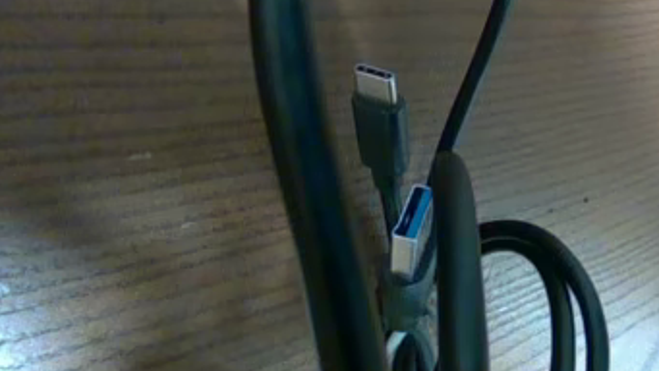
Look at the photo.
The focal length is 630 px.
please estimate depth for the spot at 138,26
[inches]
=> Roughly 4.9 in from the viewpoint.
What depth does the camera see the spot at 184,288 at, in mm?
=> The depth is 140 mm.
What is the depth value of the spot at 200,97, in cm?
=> I'd estimate 13.4 cm.
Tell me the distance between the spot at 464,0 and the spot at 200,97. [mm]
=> Looks like 80 mm.
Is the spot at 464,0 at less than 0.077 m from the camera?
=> Nope
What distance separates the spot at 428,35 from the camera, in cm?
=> I'd say 16.5 cm.
